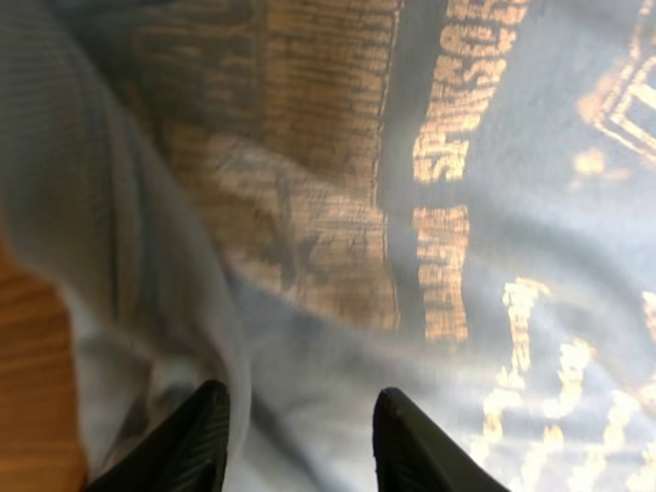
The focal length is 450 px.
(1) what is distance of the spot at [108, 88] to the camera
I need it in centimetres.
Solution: 9.5 cm.
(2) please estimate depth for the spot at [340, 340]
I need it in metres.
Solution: 0.130 m.
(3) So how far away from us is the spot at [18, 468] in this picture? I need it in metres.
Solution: 0.150 m.
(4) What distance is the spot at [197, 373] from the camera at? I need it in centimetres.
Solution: 13.0 cm.
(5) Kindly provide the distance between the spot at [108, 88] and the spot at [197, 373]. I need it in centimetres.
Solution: 8.2 cm.
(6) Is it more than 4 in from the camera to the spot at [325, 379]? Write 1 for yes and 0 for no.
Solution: 1
